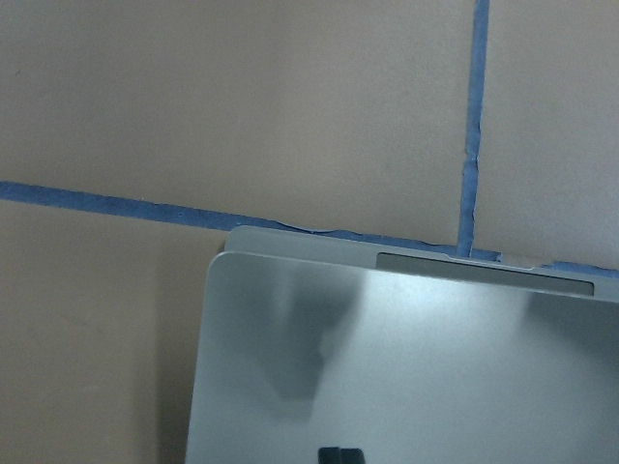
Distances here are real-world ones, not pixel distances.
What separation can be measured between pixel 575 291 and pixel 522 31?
0.17 meters

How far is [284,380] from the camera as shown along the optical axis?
0.788ft

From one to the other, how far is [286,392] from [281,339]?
28mm

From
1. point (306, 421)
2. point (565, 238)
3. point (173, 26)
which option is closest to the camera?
point (306, 421)

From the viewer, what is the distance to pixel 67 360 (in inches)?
9.31

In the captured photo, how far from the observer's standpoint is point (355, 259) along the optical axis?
25.3 cm

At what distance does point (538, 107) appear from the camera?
11.32 inches

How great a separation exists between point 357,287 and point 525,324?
0.336ft

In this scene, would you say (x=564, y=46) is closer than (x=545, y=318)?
No

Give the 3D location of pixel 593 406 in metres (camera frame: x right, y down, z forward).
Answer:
(0.166, 0.101, 0.262)

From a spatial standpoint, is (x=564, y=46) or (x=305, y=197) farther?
(x=564, y=46)

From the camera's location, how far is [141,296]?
0.801 feet

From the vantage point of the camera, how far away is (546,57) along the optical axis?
292 mm

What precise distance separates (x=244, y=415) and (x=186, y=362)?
0.04 m

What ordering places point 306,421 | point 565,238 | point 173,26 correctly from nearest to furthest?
point 306,421, point 173,26, point 565,238

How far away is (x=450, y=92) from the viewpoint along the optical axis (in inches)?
11.03

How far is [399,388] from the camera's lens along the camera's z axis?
24.7 cm

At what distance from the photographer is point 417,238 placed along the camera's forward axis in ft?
0.88

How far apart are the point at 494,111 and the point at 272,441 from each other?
9.27 inches

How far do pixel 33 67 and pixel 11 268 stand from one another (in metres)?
0.11

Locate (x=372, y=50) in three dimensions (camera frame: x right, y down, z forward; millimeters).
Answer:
(39, -113, 276)

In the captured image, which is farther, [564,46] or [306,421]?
[564,46]

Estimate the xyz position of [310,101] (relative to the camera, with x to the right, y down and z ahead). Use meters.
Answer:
(0.001, -0.080, 0.268)
